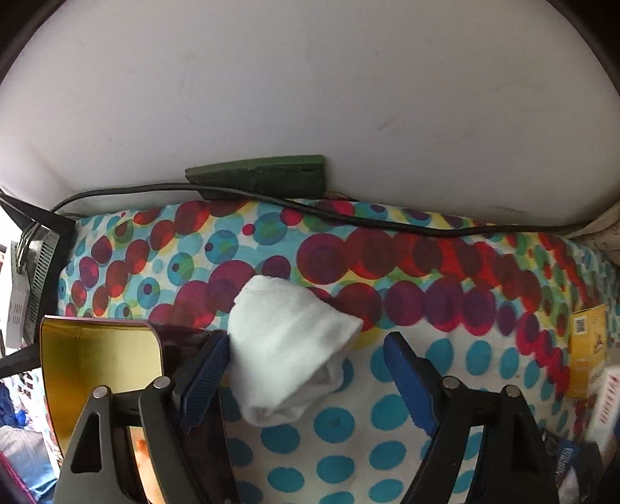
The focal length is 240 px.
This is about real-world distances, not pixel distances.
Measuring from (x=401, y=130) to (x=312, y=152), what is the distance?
54 mm

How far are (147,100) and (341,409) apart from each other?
20.8 centimetres

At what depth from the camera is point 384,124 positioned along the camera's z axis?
10.4 cm

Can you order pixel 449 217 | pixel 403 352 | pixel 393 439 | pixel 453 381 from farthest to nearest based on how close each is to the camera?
1. pixel 449 217
2. pixel 393 439
3. pixel 403 352
4. pixel 453 381

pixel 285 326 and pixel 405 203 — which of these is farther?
pixel 405 203

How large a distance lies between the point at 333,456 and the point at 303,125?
0.633 ft

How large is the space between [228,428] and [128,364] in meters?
0.090

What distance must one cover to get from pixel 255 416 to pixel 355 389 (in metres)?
0.059

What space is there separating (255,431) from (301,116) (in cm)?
18.2

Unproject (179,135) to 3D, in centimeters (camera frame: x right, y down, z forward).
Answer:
(-7.7, -8.0, 11.4)

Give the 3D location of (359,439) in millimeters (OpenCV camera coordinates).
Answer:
(32, 104, 113)

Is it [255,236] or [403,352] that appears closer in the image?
[403,352]

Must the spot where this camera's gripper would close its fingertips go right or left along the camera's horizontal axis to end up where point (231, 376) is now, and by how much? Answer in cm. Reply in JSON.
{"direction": "left", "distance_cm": 3.8}

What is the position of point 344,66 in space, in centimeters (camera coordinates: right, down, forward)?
(1.7, -8.7, 7.6)

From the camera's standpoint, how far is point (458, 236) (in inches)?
5.62

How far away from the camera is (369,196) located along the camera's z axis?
162mm

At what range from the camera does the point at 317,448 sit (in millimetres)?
114

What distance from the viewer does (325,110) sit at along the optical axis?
0.101 metres

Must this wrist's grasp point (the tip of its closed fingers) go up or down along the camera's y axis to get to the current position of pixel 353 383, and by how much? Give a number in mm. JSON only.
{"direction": "down", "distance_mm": 32}

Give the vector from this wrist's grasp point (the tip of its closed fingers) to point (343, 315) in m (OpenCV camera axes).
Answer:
(0.018, -0.012, -0.020)

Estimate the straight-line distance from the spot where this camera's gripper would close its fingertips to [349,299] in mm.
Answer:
31

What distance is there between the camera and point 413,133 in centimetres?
10.5

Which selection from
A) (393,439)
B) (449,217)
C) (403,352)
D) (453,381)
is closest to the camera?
(453,381)

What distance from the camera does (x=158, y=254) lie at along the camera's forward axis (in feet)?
0.509

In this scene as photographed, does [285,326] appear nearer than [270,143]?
Yes

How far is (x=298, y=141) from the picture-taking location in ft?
0.403

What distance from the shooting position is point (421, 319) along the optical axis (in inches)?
5.16
